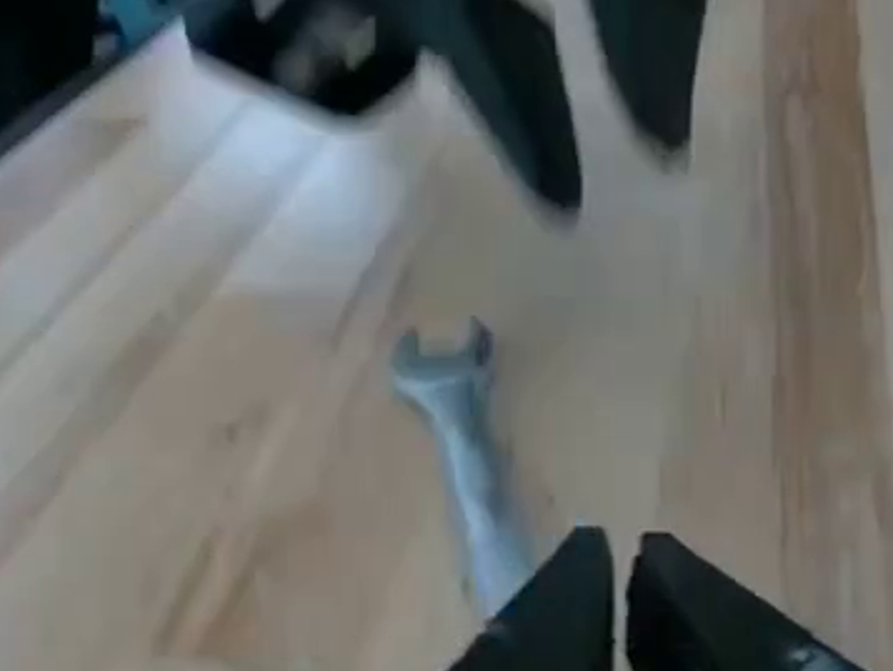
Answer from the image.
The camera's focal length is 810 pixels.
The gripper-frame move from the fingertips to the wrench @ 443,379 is 3.4 centimeters to the left, 0.1 centimeters up and 8.3 centimeters forward.
